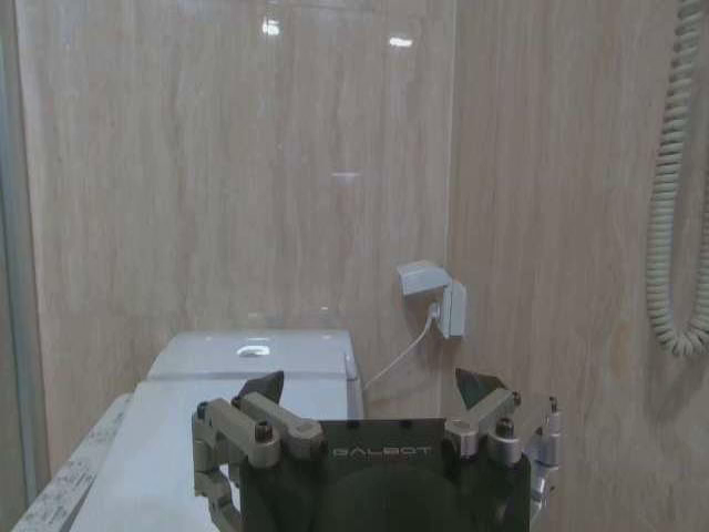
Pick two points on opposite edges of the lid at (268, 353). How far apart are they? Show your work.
Real size ≈ 39.1 cm
Endpoints: (159, 356), (352, 351)
Apparent size = sqrt((352 - 159)^2 + (356 - 351)^2) = 193 px
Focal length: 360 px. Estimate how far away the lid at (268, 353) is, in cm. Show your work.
Distance from the camera = focal length * real size / apparent size = 360 * 39.1 / 193 = 72.9 cm
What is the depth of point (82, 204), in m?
0.894
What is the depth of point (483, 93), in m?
0.782
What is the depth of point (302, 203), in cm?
94.6
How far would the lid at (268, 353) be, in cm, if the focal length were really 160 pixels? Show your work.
Distance from the camera = focal length * real size / apparent size = 160 * 39.1 / 193 = 32.4 cm
